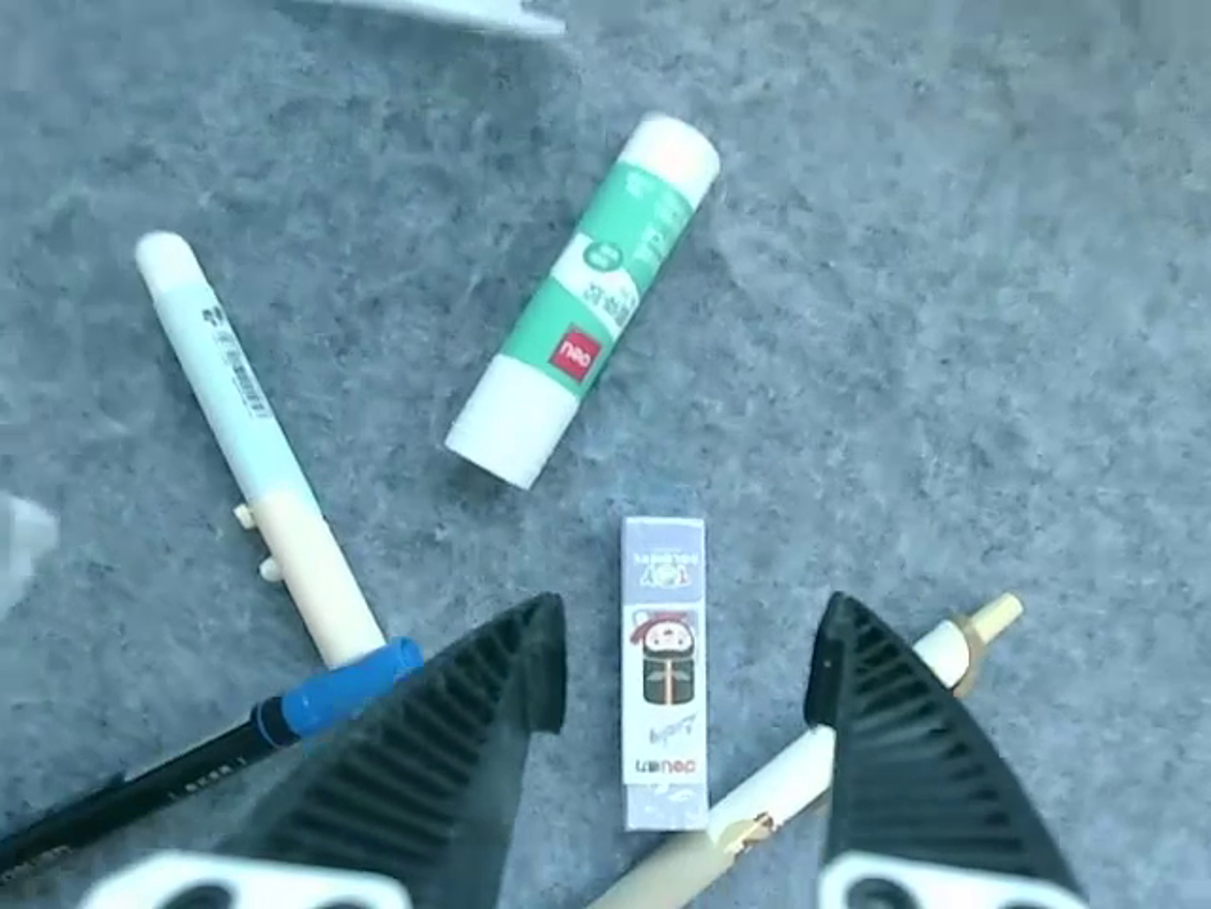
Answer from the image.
**If you ran np.flipud on the photo, which side would the blue pen near (333, 695) appear on, left or right?**
left

**A robot computes the horizontal offset from the cream pen near (691, 860) to the blue pen near (333, 695) in image pixels, with x increasing rightward. Is that offset positive or negative?**
negative

**Sweeping a vertical line from the image's left edge toward its right, would it reach the cream pen near (691, 860) before the white pen near (279, 506)?**
no

